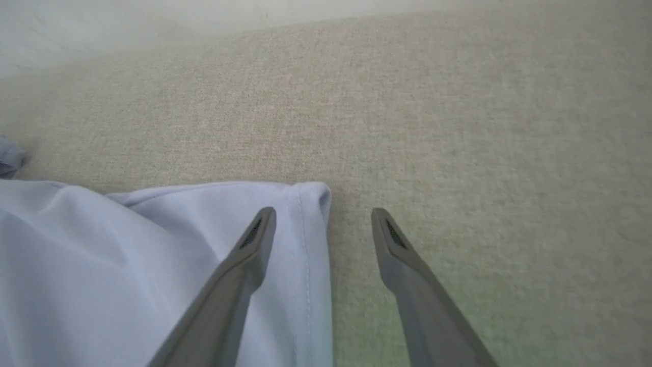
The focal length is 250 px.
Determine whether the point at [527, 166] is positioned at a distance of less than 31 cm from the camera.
Yes

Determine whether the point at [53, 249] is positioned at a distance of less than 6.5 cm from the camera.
No

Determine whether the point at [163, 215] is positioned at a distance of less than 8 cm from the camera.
No

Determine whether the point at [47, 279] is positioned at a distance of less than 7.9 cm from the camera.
No

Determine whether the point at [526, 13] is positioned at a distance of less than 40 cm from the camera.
Yes

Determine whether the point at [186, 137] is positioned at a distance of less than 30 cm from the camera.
Yes

